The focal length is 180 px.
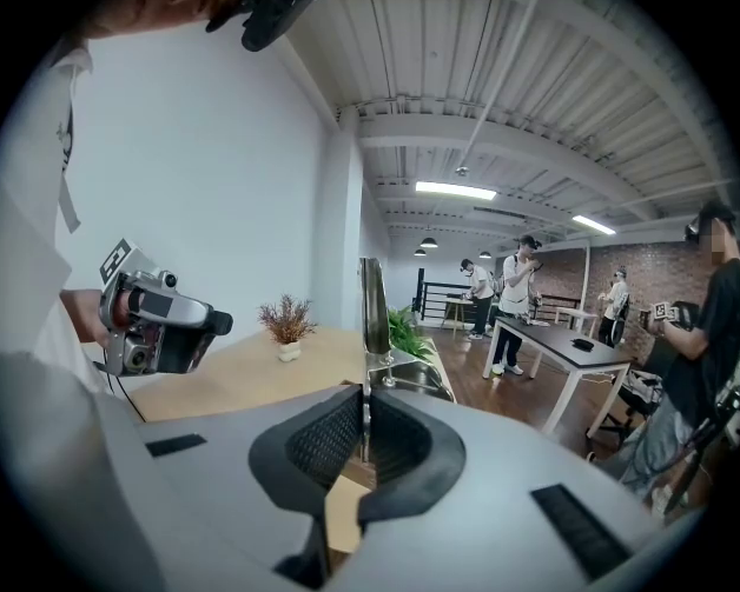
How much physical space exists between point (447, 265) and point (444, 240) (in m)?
0.723

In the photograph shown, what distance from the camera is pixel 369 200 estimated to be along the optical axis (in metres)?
3.411

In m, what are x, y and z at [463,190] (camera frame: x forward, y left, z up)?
(2.098, -1.305, 1.472)

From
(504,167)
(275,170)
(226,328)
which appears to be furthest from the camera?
(504,167)

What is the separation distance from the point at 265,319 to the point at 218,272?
1.146 ft

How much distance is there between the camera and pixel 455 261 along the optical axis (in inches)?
193.60

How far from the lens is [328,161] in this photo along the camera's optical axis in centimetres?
145.6

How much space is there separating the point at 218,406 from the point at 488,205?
177.47 inches

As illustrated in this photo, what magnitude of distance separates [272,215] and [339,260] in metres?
0.758

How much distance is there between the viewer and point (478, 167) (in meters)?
2.232

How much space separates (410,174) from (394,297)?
10.143 feet

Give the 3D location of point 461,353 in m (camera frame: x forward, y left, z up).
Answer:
(2.506, -1.410, -0.890)

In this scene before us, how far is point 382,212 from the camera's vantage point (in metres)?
4.698

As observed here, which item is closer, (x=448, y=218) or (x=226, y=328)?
(x=226, y=328)

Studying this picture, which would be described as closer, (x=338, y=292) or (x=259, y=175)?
(x=259, y=175)

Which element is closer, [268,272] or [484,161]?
[268,272]

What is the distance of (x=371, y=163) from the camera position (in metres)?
2.550

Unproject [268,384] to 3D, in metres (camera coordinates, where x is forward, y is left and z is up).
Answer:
(0.513, 0.342, -0.298)

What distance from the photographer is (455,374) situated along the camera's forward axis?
6.370ft

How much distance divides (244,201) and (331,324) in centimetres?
127.6

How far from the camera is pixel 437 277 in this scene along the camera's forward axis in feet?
16.387

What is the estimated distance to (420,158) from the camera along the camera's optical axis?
2.283 metres

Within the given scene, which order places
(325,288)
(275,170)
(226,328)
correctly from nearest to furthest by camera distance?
(226,328) < (275,170) < (325,288)
